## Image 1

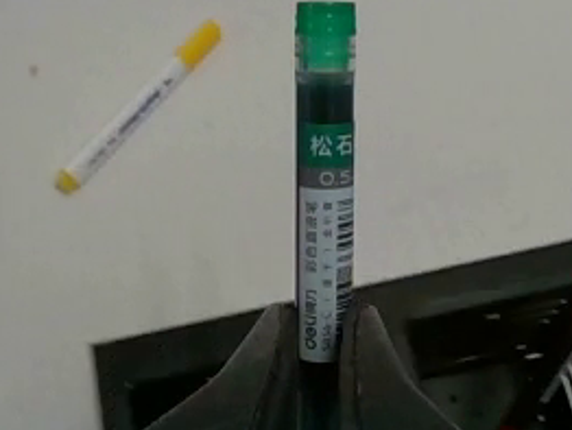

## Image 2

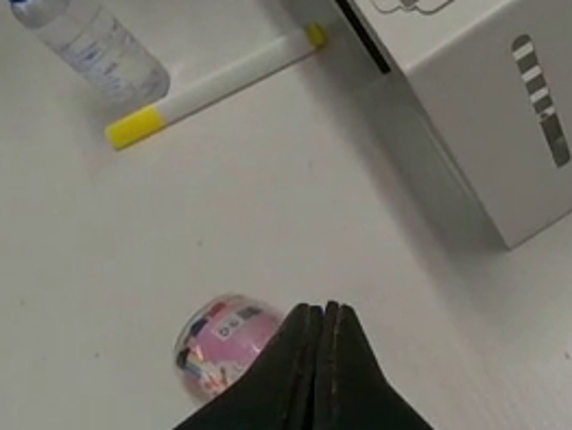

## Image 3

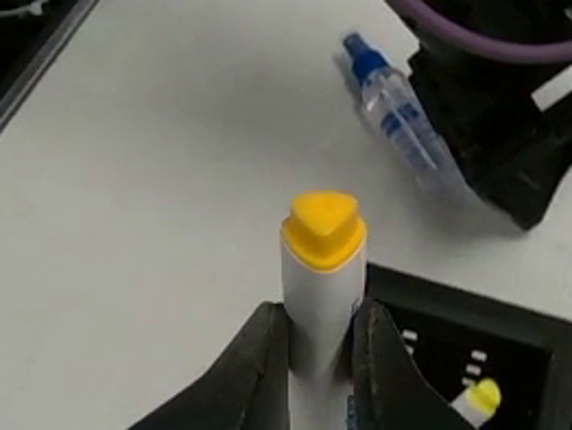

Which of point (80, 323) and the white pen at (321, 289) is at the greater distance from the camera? point (80, 323)
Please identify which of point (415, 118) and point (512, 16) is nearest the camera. point (512, 16)
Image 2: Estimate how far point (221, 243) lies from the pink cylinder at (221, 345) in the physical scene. about 8.7cm
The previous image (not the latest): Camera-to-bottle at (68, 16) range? about 39.3cm
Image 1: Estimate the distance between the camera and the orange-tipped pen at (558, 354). about 29.4cm
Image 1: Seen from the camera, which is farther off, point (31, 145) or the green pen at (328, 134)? point (31, 145)
